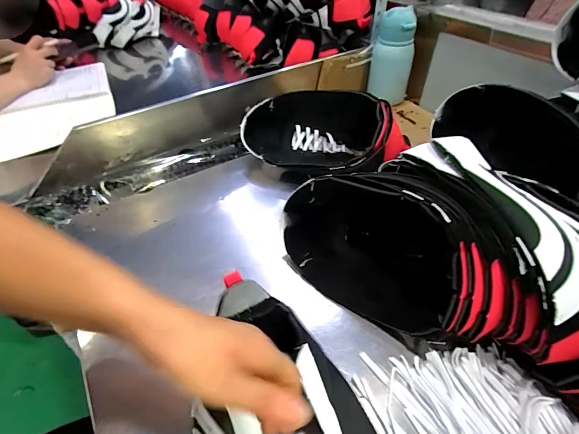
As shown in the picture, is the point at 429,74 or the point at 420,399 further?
the point at 429,74

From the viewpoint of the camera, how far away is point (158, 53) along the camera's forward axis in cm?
122.2

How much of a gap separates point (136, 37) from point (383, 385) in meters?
1.243

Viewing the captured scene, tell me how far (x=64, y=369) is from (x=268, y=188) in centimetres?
111.1

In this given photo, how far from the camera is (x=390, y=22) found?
654mm

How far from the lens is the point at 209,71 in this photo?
116.4 centimetres

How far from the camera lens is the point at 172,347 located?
218 mm

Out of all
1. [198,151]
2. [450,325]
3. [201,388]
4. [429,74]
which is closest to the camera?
[201,388]

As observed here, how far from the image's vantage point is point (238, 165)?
0.635 meters

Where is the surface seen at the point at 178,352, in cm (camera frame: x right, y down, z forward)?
(-7.0, 8.5, 21.7)

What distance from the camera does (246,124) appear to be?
2.002 ft

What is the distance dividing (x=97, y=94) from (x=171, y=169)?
1.299 ft

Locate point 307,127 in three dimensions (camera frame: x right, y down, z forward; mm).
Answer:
(33, -160, 621)

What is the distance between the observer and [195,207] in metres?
0.551

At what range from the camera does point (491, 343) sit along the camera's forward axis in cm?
36.2

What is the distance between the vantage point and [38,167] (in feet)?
2.654

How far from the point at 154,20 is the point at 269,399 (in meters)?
1.280

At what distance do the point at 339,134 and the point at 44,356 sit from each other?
1.281 meters

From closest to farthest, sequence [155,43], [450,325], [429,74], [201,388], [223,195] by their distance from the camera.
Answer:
[201,388] < [450,325] < [223,195] < [429,74] < [155,43]

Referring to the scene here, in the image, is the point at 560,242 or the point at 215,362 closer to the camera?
the point at 215,362

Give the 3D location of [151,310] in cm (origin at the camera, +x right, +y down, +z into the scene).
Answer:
(-9.1, 6.2, 22.9)

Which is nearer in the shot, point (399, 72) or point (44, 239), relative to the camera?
point (44, 239)

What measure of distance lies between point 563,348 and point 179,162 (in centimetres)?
57.3
